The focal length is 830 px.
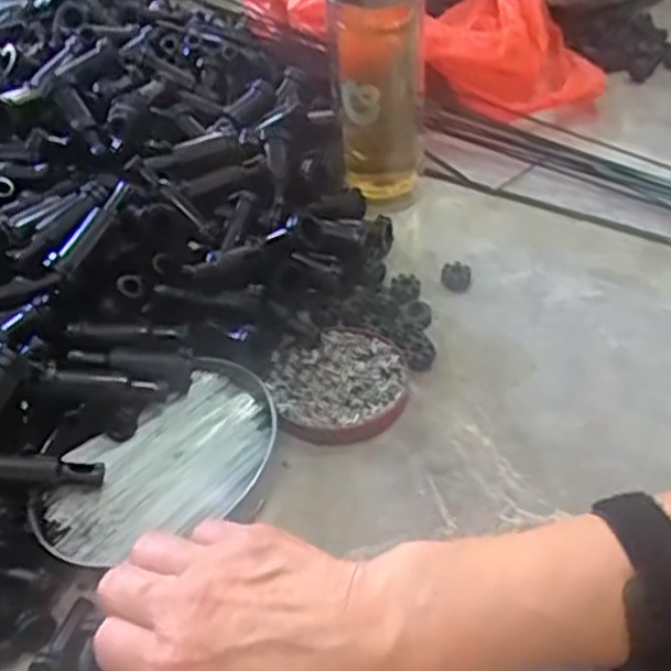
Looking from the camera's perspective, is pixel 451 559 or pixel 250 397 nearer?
pixel 451 559

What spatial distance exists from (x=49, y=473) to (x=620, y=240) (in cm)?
39.4

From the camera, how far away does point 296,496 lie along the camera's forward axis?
1.407 feet

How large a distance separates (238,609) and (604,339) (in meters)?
0.29

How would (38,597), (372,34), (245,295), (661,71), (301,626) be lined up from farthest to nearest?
(661,71)
(372,34)
(245,295)
(38,597)
(301,626)

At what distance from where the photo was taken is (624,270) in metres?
0.54

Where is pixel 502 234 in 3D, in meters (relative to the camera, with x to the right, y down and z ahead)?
(0.117, -0.071, 0.579)

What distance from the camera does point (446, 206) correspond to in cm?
61.8

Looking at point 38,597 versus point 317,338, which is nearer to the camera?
point 38,597

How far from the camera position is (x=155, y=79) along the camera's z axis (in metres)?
0.59

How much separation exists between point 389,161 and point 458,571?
1.262ft

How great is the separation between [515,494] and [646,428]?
0.08 metres

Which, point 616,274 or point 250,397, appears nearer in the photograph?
point 250,397

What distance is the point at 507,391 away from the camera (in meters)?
0.47

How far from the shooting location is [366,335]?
1.635 feet

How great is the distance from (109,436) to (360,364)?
145 mm

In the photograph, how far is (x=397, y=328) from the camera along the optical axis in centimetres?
50.1

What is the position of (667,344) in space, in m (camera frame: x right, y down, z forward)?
(0.196, 0.005, 0.492)

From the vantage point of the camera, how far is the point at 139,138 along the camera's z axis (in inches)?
20.77

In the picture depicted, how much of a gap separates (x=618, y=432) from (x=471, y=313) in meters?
0.12

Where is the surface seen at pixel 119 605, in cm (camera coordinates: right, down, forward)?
(-8.6, 10.7, 33.3)

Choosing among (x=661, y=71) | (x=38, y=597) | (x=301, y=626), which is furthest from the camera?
(x=661, y=71)

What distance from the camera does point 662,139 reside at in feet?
2.10
